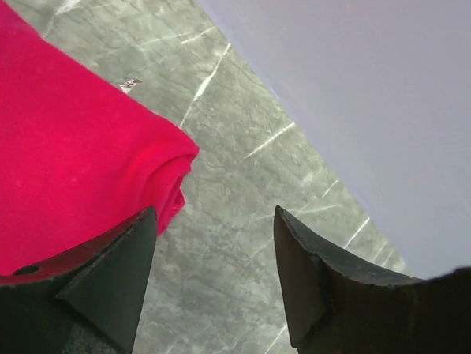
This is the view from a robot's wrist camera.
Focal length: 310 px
- Say how far the tool tip is from the red cloth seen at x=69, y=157. Use millimeters. Roughly is fine. Return JSON.
- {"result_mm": 83}
